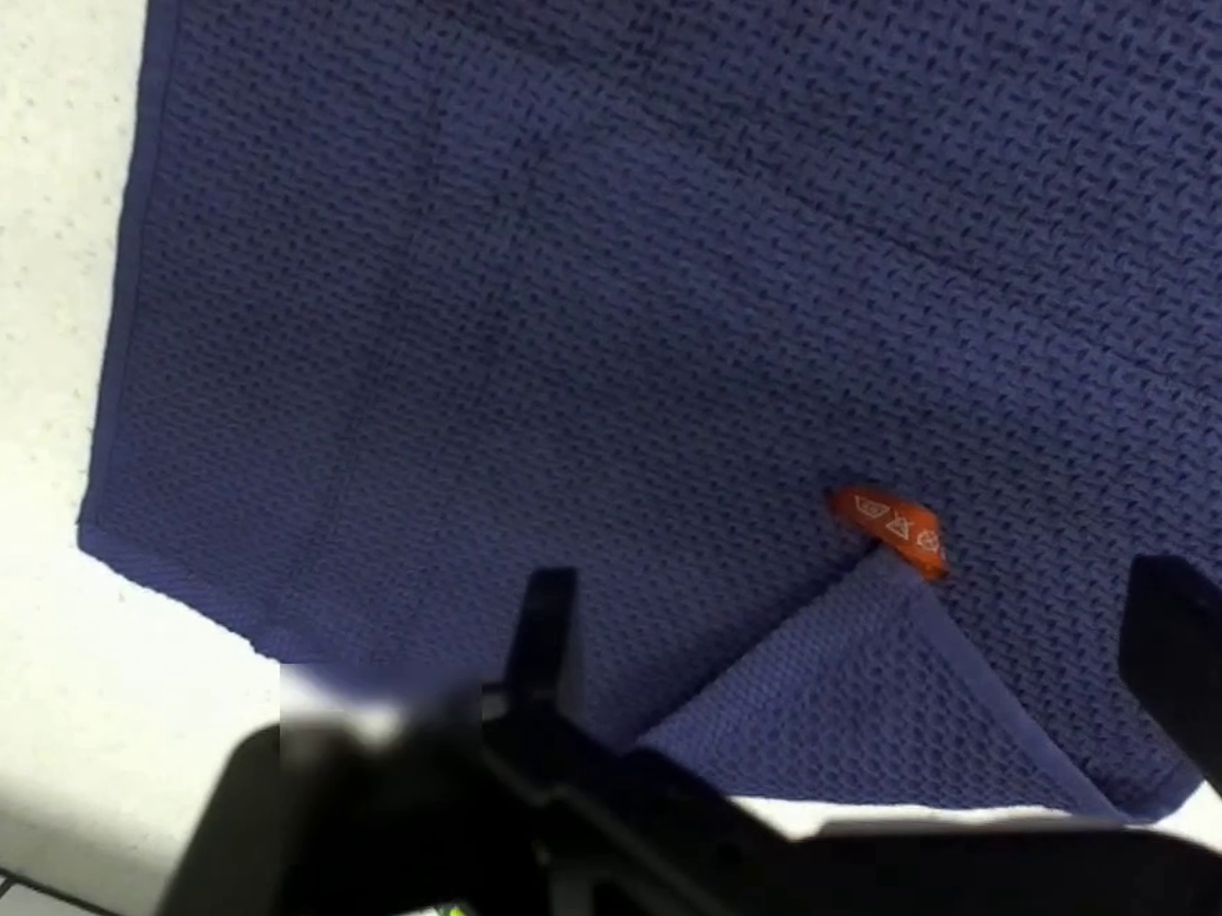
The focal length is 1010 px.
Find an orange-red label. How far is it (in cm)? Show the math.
Position in the image: (892, 530)
Edges: (842, 486), (946, 558)
Apparent size = √((946 − 842)² + (558 − 486)²) = 126 px
Actual size ≈ 3.3 cm
Depth = focal length × actual size ÷ apparent size = 1010 × 3.3 ÷ 126 = 26.5 cm
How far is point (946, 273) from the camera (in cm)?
23.0
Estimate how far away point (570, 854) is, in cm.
9.5
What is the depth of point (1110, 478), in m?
0.25
